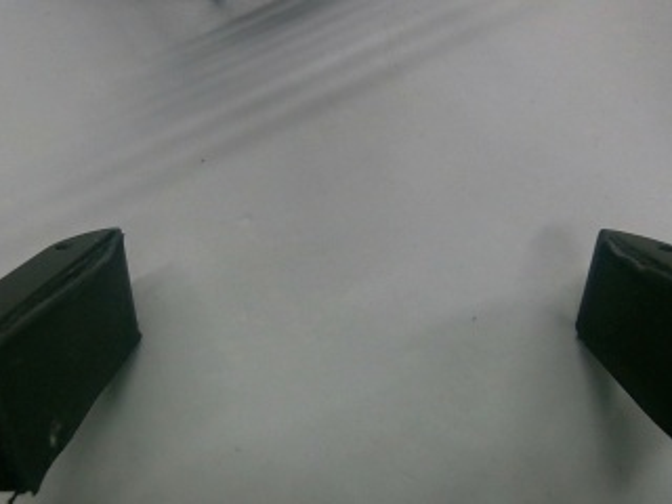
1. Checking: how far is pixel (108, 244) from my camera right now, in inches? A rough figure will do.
3 inches
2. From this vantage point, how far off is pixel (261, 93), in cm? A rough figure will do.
12 centimeters
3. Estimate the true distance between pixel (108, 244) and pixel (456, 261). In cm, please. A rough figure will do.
7 centimeters
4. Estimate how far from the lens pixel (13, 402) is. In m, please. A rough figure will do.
0.06 meters
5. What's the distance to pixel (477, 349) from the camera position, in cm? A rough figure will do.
10 centimeters
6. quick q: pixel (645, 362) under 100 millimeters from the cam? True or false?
True
